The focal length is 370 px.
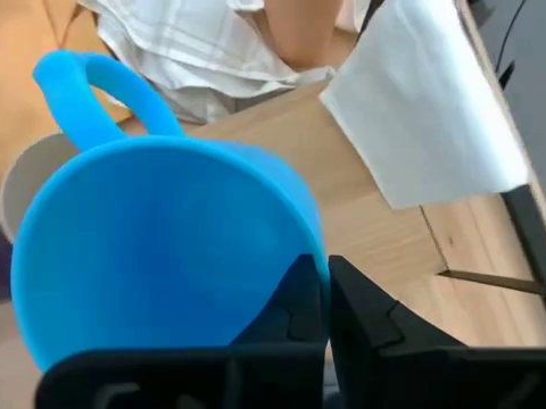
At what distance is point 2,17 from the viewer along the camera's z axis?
373 mm

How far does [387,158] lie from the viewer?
27.0 cm

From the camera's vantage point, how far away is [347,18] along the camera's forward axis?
36.5 centimetres

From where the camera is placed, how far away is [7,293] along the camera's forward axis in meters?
0.295

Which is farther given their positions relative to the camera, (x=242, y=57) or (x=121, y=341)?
(x=242, y=57)

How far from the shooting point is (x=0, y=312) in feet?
1.053

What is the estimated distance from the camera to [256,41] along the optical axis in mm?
339

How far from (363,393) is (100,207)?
91mm

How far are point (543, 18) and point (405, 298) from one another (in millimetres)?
1445

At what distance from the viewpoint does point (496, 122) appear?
0.176m

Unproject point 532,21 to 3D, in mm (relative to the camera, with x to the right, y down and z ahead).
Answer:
(925, -654, 1256)

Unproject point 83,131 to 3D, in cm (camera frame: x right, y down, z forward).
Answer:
(-5.1, -2.0, 10.3)

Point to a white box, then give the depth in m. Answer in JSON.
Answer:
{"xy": [422, 102], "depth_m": 0.203}

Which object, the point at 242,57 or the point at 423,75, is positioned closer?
the point at 423,75

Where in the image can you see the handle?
[104, 84]

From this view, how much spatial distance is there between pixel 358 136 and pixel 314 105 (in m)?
0.058

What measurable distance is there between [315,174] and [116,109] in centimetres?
20.1

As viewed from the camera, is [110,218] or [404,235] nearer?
[110,218]

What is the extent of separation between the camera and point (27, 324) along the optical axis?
9.6 cm
